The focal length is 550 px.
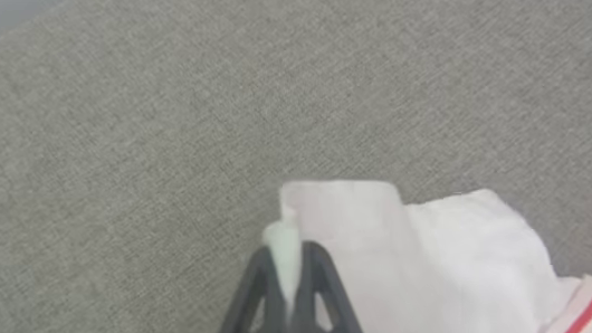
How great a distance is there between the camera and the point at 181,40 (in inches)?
9.64

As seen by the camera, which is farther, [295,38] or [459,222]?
[295,38]

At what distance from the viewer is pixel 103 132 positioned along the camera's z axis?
223 mm

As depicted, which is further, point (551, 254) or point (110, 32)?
point (110, 32)

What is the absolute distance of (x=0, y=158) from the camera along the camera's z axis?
21.9 centimetres

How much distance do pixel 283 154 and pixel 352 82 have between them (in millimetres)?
45

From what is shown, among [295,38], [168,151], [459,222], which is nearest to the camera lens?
[459,222]

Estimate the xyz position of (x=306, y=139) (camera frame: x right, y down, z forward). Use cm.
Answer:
(0.5, -1.1, 21.8)

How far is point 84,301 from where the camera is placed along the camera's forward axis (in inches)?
7.40

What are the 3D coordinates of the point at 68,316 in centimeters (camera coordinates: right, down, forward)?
(-7.8, 5.1, 18.6)

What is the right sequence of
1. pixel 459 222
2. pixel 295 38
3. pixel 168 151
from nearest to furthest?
pixel 459 222, pixel 168 151, pixel 295 38

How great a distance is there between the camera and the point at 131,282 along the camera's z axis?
19.1 cm

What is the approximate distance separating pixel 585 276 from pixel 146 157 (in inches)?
6.64

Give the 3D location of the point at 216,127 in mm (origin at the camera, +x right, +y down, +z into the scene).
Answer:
(-31, -15, 221)

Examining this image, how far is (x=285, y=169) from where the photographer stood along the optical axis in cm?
21.1

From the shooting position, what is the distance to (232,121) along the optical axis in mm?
223

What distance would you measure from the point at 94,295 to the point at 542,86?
0.194 m

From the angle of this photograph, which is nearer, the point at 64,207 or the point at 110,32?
the point at 64,207

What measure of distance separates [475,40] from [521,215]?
0.273 feet

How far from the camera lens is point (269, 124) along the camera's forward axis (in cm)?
22.1

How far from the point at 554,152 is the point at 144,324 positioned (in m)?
0.168

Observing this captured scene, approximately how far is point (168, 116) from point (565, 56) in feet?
0.560

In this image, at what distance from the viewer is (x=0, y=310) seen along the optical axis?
188 millimetres
